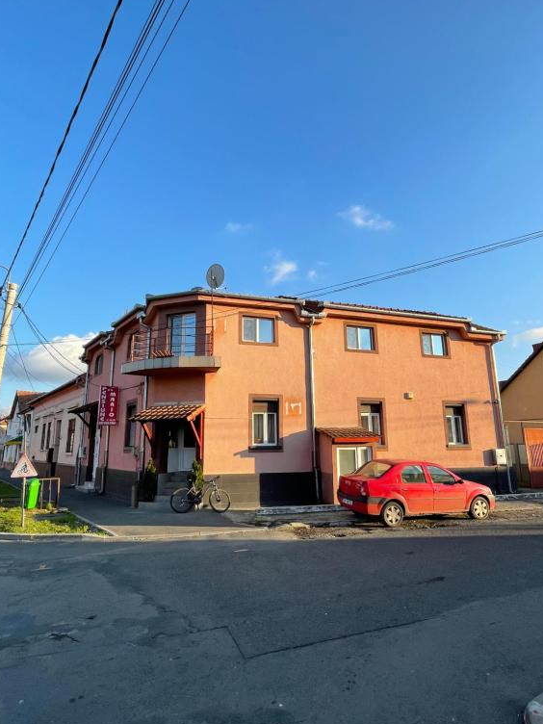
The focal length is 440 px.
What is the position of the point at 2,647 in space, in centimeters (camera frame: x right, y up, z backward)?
(-271, -288, -445)

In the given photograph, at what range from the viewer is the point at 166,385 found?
15198 millimetres

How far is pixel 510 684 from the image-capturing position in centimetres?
366

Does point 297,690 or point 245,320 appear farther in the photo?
point 245,320

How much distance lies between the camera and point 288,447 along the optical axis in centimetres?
1536

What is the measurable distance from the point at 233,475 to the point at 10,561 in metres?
7.34

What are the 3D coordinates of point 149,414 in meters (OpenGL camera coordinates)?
(-3.91, -1.69, -14.17)

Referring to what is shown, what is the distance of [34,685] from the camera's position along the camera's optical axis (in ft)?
12.1

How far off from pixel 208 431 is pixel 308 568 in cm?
795

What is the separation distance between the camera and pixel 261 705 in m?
3.34

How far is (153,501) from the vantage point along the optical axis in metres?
14.4

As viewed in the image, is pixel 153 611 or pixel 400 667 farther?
pixel 153 611

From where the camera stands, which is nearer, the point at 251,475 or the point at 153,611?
the point at 153,611

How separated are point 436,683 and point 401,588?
2.49 m

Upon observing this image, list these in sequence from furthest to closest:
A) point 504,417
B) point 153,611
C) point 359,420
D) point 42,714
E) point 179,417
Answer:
point 504,417, point 359,420, point 179,417, point 153,611, point 42,714

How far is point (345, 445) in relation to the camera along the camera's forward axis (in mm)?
14907

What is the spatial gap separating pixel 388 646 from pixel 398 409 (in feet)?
45.0

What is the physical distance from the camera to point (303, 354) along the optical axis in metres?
16.3

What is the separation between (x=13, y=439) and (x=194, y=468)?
32.3 m

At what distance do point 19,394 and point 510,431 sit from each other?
4687 cm

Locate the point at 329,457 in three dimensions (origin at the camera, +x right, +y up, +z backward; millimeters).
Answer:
(1957, -3229, -14852)

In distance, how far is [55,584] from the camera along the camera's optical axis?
6540 mm

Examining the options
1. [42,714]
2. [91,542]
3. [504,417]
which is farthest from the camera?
[504,417]
